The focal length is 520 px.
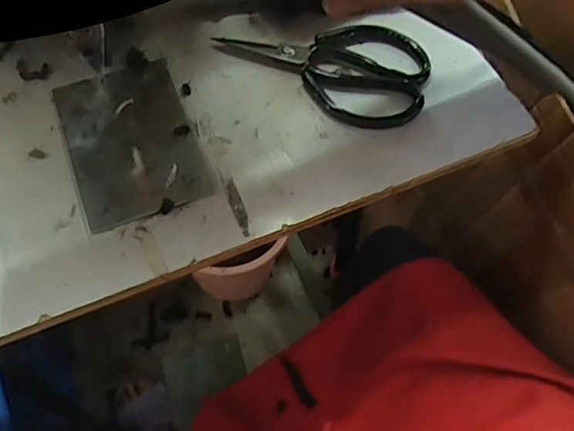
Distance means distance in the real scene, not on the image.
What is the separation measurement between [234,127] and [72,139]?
0.407 feet

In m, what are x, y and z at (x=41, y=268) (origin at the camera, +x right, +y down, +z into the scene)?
(-0.166, 0.036, 0.349)

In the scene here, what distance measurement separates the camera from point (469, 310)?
488 millimetres

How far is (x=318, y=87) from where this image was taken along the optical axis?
1.382 ft

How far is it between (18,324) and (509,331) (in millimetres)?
410

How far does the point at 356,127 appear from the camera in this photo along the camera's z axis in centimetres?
40.9

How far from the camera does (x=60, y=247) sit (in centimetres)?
35.7

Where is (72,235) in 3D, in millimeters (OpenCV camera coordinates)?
(-150, 14, 361)

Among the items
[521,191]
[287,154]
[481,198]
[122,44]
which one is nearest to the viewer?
[287,154]

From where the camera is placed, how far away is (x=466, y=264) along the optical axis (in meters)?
0.615

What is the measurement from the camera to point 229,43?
0.440 meters

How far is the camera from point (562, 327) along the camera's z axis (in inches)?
19.97

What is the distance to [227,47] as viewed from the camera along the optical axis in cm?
44.0

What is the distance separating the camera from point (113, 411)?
0.902 m

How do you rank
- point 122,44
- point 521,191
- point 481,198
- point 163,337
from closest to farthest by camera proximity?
point 122,44, point 521,191, point 481,198, point 163,337

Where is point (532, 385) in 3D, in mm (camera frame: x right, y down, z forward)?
(203, 140, 427)

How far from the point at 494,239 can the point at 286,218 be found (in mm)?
295

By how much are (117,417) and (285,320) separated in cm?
35.2

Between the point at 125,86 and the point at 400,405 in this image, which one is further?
the point at 400,405

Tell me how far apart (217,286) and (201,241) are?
679 mm

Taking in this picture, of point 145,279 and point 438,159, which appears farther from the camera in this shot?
point 438,159

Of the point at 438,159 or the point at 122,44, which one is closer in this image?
the point at 438,159

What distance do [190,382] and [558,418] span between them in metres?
0.535
